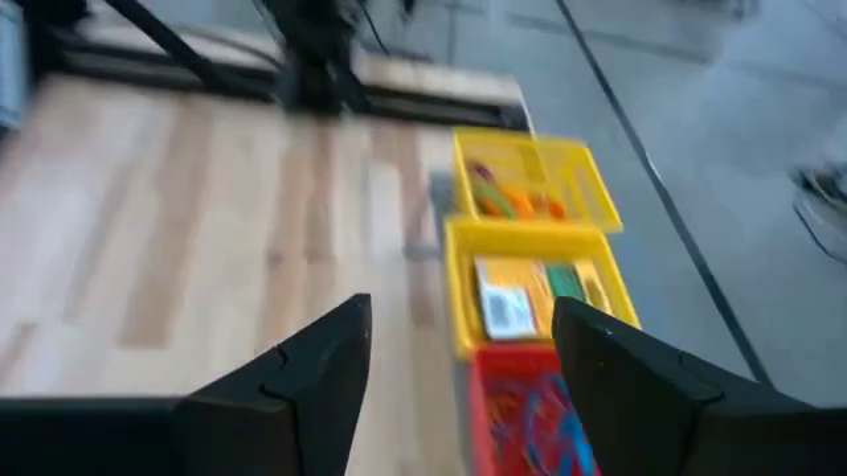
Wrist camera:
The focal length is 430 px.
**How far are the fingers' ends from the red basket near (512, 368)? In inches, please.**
Roughly 9.5 inches.

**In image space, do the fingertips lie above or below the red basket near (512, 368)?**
In the 2D image, the fingertips are above the red basket near (512, 368).

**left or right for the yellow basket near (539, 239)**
Right, no doubt.

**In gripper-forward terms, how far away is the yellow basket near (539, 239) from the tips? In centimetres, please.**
Roughly 25.4 centimetres.

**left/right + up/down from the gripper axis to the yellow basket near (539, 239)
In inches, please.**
Move 3.5 inches right and 3.0 inches down.

